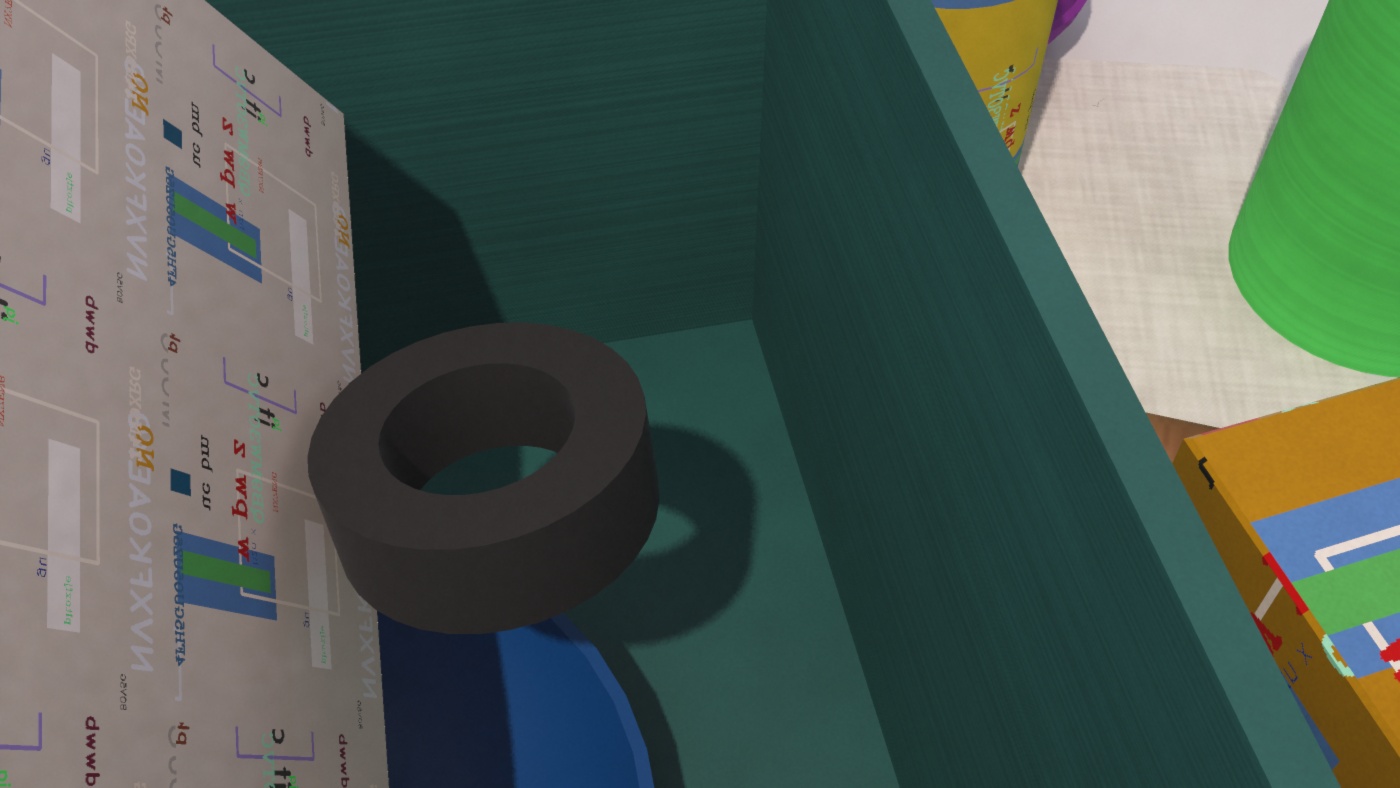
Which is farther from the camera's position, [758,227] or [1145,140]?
[1145,140]

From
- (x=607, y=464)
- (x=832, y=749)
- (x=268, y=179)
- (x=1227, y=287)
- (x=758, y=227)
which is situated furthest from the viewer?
(x=1227, y=287)

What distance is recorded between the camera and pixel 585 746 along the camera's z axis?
0.307 metres

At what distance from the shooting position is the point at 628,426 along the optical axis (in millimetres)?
221

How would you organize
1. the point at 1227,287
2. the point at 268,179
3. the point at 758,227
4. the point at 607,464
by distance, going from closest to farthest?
the point at 607,464 < the point at 268,179 < the point at 758,227 < the point at 1227,287

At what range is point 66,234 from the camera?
0.617ft

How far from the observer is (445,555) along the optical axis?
0.205 meters

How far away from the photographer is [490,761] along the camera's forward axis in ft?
1.051

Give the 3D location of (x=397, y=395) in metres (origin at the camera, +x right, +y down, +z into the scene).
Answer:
(-0.051, 0.000, 0.233)

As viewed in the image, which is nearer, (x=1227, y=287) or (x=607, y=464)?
(x=607, y=464)

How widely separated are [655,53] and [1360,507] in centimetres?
19.5

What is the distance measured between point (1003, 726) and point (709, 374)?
0.181 meters

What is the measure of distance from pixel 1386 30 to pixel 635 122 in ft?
0.607

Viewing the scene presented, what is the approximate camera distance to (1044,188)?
0.454 m

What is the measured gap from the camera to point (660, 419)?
0.391 metres

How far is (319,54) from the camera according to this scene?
1.024ft

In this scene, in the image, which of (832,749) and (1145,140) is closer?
(832,749)

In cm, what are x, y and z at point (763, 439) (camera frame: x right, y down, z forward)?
(1.8, 1.3, 38.7)

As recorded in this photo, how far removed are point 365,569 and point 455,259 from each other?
16.8 centimetres

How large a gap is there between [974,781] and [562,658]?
0.097m

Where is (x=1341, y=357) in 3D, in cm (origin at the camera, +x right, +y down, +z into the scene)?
(18.7, -1.1, 40.5)

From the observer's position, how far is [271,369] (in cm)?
22.9

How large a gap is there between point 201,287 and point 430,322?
0.171 m
